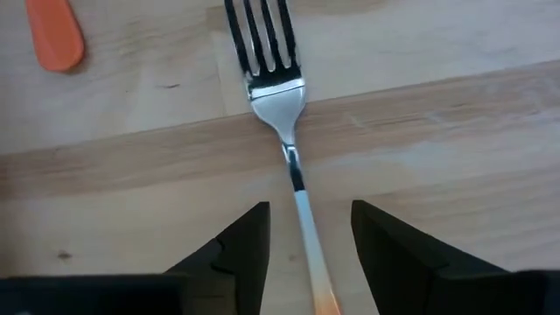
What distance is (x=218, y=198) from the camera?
0.438 feet

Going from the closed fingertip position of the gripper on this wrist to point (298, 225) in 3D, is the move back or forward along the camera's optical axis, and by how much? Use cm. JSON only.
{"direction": "forward", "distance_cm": 2.4}

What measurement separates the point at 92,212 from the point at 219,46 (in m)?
0.10

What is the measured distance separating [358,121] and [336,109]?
0.44 inches

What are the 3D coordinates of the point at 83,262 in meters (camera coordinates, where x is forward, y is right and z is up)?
(0.139, -0.098, -0.050)

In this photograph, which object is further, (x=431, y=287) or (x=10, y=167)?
(x=10, y=167)

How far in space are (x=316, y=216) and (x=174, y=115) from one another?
80mm

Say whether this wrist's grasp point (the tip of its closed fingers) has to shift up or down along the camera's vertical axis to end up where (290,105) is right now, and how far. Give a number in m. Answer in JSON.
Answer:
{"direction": "up", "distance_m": 0.043}

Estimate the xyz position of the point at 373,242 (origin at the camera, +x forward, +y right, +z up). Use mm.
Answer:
(86, 28, -25)

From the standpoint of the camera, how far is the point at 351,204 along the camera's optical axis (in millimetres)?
132

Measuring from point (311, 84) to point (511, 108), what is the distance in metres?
0.09

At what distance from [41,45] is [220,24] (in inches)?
3.18

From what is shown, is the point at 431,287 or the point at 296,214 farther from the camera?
the point at 296,214

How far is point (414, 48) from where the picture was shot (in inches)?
4.84

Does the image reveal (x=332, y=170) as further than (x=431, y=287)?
Yes

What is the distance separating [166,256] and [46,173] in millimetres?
69

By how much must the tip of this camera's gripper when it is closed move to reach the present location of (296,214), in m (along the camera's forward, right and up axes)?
(0.024, -0.004, -0.006)

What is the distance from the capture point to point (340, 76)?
0.12 m

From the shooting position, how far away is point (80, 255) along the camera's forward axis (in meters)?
0.14

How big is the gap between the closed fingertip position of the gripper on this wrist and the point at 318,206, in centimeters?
2.4

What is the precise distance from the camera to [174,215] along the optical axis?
5.32 inches

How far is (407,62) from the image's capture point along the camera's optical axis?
0.406 feet

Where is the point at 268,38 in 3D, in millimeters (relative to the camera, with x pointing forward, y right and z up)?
(123, -6, 53)

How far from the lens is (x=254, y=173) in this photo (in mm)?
132

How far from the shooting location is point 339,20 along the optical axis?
122mm
